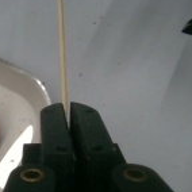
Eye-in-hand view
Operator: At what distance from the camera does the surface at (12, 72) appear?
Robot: About 157 mm.
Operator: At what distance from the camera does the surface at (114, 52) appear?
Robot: About 190 mm.
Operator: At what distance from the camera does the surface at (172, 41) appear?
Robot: About 198 mm.
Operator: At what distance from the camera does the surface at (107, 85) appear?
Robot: About 180 mm.
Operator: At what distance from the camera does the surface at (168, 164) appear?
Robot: About 164 mm.
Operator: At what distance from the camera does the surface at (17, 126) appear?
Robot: About 159 mm.
